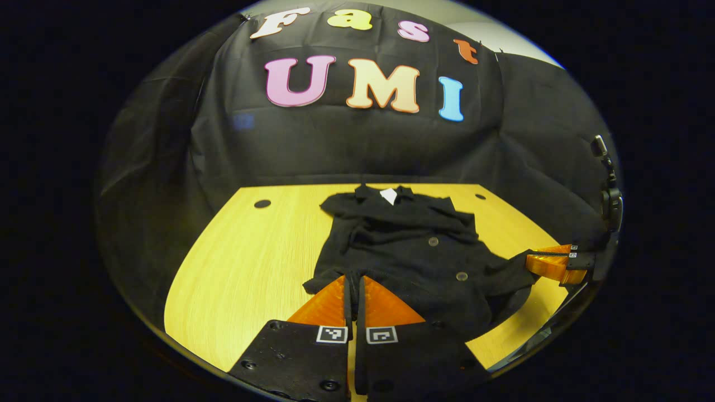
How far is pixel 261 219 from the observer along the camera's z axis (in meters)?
0.379

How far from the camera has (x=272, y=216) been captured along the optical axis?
396 millimetres

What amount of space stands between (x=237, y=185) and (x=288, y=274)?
2.298ft

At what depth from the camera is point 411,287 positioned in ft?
0.712

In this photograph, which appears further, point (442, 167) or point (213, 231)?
point (442, 167)

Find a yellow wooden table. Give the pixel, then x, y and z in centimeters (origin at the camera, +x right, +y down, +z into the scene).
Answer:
(251, 262), at (-18.5, 11.9, 25.5)

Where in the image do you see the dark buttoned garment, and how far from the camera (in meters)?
(413,251), 0.294 meters

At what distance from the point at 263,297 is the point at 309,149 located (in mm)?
665

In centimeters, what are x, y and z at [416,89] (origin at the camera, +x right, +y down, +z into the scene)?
(27.7, -59.4, 62.3)

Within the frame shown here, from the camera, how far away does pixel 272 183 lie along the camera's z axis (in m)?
0.748

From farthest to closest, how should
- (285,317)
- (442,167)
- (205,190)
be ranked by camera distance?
(442,167) → (205,190) → (285,317)

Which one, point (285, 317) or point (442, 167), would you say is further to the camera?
point (442, 167)

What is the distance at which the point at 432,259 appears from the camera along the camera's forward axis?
271 millimetres

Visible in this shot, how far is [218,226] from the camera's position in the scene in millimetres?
325

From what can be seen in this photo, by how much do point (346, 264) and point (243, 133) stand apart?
2.457ft

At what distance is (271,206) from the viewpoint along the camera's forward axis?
439mm

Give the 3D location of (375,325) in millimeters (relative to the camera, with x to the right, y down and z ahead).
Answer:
(10, 72, 70)

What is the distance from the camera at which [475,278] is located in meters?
0.219

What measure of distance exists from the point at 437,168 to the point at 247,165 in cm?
96.3
